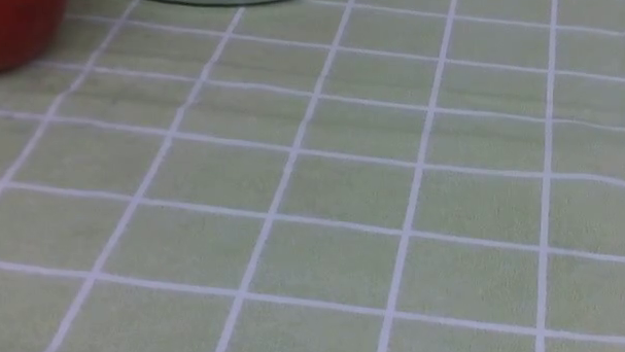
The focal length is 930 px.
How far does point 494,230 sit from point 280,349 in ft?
0.296

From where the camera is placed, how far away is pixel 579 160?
0.352 meters

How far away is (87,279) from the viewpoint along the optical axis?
309mm

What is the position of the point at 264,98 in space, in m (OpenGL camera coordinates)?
(-0.019, 0.032, -0.390)

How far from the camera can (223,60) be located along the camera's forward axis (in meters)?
0.413

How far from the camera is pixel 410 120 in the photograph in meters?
0.375

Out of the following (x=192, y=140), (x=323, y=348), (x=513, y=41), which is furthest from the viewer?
(x=513, y=41)

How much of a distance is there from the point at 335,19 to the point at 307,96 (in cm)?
6.4

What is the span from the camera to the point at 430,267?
30.8 centimetres

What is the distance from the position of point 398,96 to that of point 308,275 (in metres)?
0.113

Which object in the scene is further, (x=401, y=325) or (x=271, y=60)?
(x=271, y=60)

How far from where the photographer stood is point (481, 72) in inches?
15.87

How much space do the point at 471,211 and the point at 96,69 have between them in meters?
0.174

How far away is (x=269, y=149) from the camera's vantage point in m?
0.362

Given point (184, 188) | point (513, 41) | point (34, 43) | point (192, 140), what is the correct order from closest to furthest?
point (184, 188), point (192, 140), point (34, 43), point (513, 41)

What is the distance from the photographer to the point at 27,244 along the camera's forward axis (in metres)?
0.322

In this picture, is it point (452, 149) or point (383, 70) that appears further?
point (383, 70)

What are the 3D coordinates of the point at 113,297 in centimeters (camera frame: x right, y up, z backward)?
(-6.3, -3.9, -30.1)

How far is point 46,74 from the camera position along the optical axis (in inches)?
15.93

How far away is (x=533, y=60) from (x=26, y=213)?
0.719ft

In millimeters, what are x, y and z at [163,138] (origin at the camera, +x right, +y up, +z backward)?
(-57, 14, -369)

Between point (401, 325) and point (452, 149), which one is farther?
point (452, 149)

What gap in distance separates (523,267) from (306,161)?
0.095m
